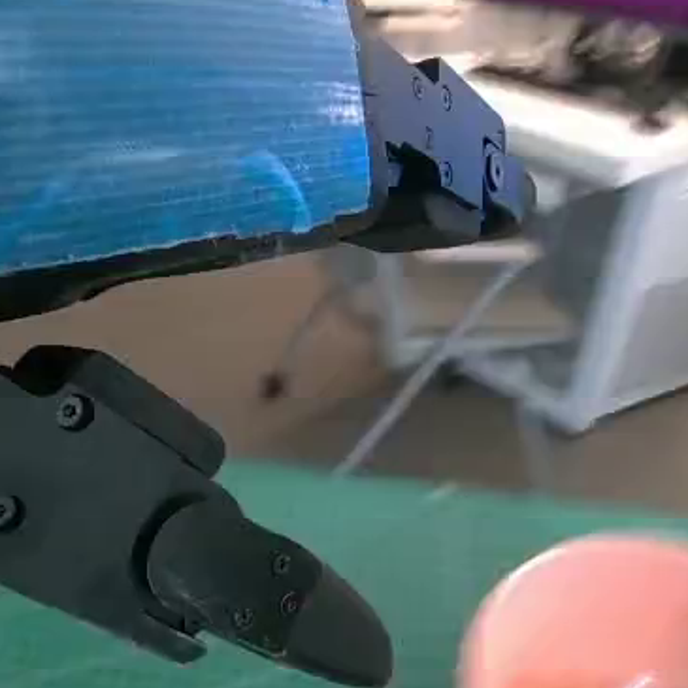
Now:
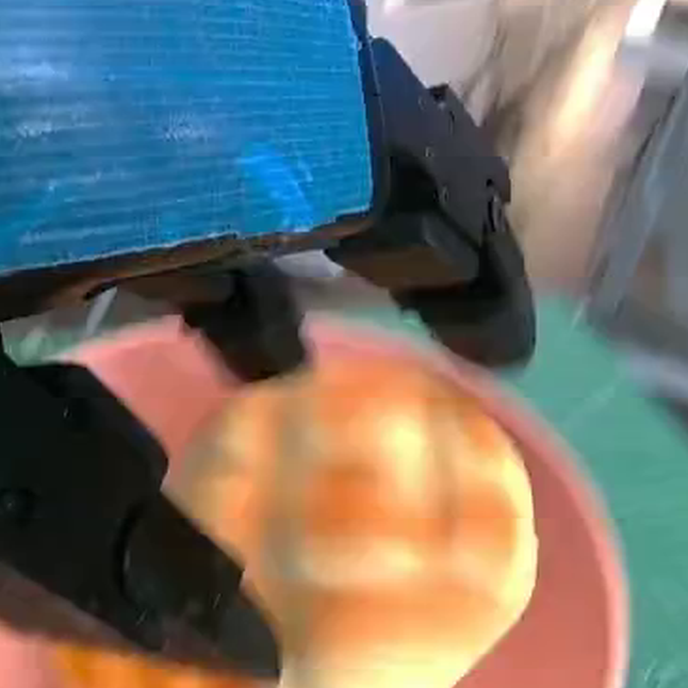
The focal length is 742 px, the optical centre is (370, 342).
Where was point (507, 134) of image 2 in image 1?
out of view
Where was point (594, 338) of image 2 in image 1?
out of view
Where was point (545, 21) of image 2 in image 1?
out of view
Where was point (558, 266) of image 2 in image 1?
out of view
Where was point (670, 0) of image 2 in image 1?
out of view
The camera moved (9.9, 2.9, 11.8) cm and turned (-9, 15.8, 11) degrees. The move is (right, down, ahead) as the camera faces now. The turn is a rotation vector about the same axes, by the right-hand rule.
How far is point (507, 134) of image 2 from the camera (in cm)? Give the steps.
Match in image 1: out of view, so can't triangulate
Depth by eye ~ 272.5 cm
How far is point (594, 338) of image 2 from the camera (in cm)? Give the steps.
Match in image 1: out of view, so can't triangulate
Depth by eye ~ 47.7 cm
